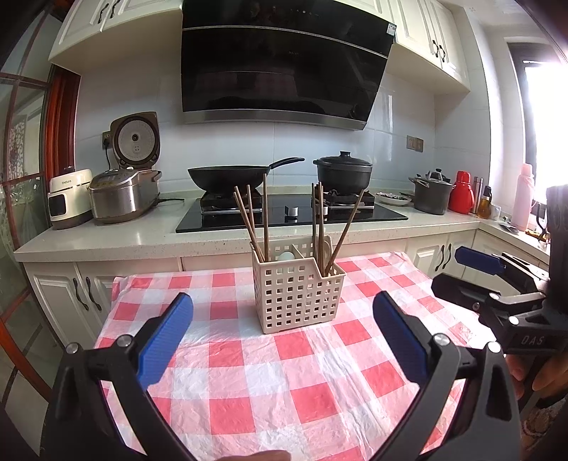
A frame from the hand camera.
foreground pick, the spot at [213, 64] vs the spot at [184, 159] ... The spot at [213, 64]
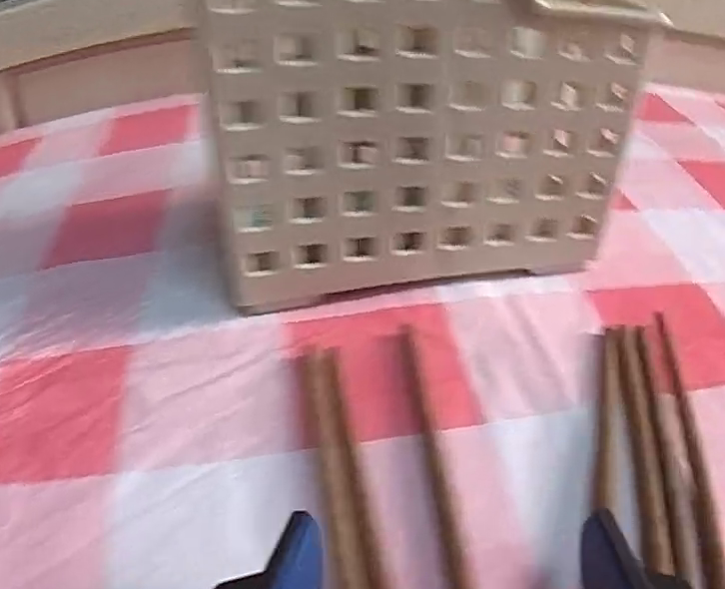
foreground pick, the spot at [478, 252] vs the spot at [21, 82] ... The spot at [478, 252]
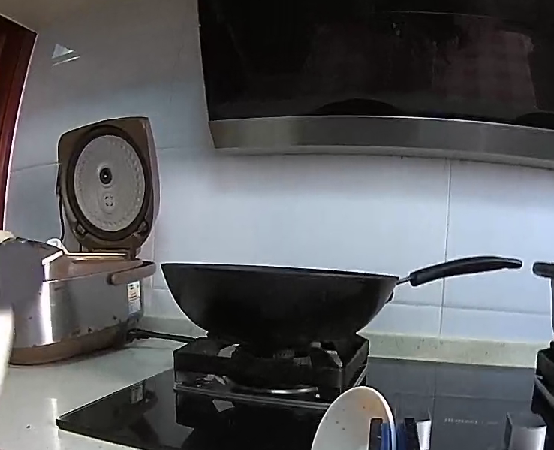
foreground pick, the spot at [489, 137] vs the spot at [135, 10] ... The spot at [489, 137]
